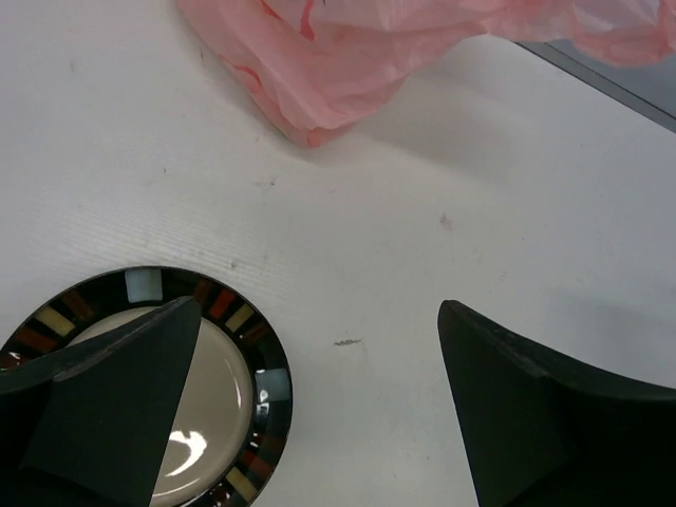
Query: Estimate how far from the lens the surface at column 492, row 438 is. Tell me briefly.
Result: About 101 mm from the camera.
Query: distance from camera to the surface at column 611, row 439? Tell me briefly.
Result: Maybe 60 mm.
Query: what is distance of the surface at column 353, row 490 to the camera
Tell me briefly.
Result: Close to 383 mm.
